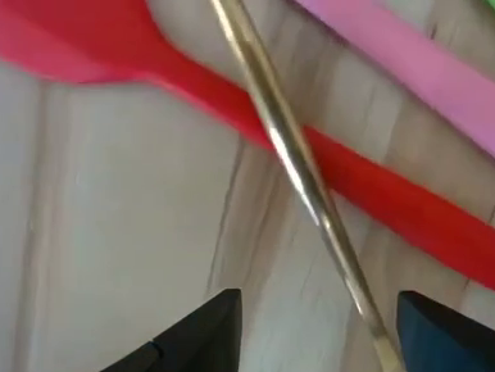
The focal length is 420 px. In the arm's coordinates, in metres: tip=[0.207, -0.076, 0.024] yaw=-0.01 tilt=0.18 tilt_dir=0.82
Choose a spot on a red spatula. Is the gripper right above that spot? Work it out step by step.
Red spatula: at (78, 40)
Where the gripper would land: (305, 278)
Error right in the picture: about -0.060 m
Error up in the picture: about 0.067 m
Picture right, in the arm's axes = (cos(yaw), sin(yaw)) = (cos(-0.01), sin(-0.01)) = (1.000, -0.010)
Picture up, in the arm's axes = (-sin(yaw), cos(yaw)) = (0.010, 1.000)
Move = error right * picture right + error up * picture up = -0.060 * (1.000, -0.010) + 0.067 * (0.010, 1.000) = (-0.059, 0.068) m
New position = tip + move = (0.207, -0.076) + (-0.059, 0.068) = (0.148, -0.008) m
Length of the move = sqrt((-0.059)^2 + 0.068^2) = 0.090 m
Lined up (within 0.02 m)? 0.090 >= 0.02, so no
